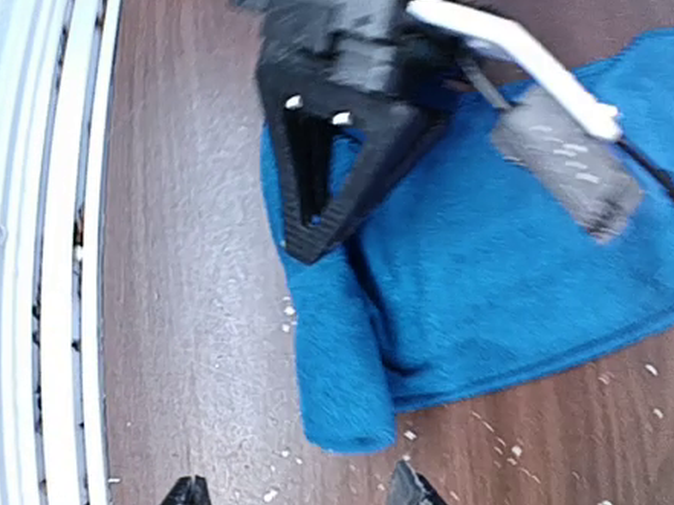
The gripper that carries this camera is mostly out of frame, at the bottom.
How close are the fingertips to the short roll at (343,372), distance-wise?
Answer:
9.8 cm.
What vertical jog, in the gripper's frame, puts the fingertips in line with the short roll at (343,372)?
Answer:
4.0 cm down.
